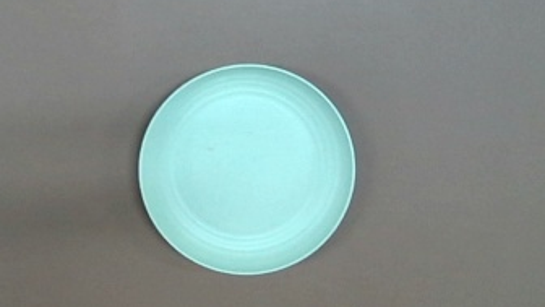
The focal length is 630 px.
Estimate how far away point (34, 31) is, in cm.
67.0
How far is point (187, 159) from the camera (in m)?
0.674
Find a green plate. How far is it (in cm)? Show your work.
Pixel: (248, 151)
Edges: (140, 169), (354, 169)
Size in pixels = 354 - 140 = 214 px
Physical size: about 22.5 cm
Distance from the camera = focal length * physical size / size in pixels = 630 * 22.5 / 214 = 66.2 cm
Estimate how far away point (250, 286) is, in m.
0.697
